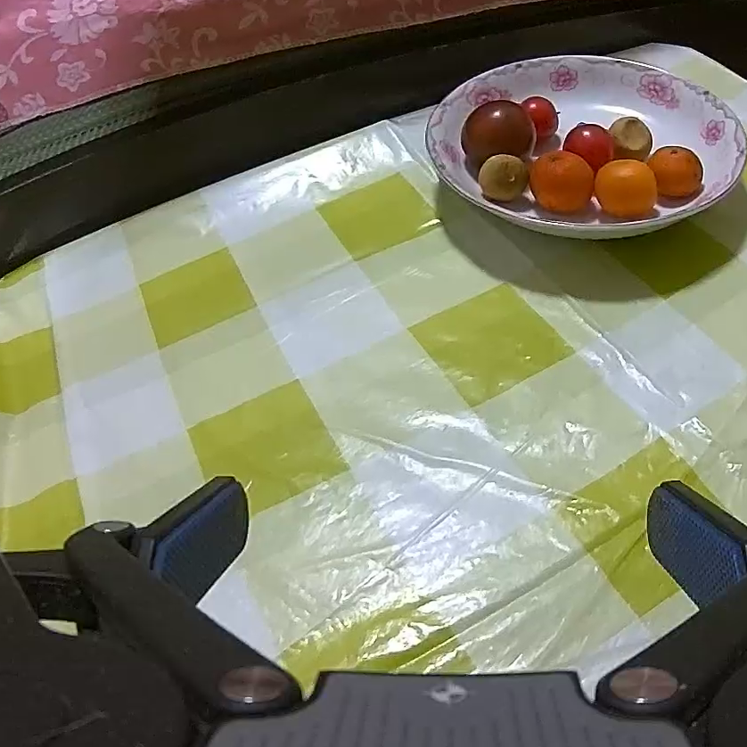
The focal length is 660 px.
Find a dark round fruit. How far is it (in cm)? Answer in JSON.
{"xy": [496, 130], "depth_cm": 35.6}
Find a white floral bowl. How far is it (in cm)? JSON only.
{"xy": [718, 132], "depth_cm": 36.1}
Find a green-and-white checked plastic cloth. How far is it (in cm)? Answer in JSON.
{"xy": [487, 338], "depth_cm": 30.6}
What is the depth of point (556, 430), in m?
0.268
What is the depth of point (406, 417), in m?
0.278
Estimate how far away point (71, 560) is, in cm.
8.1
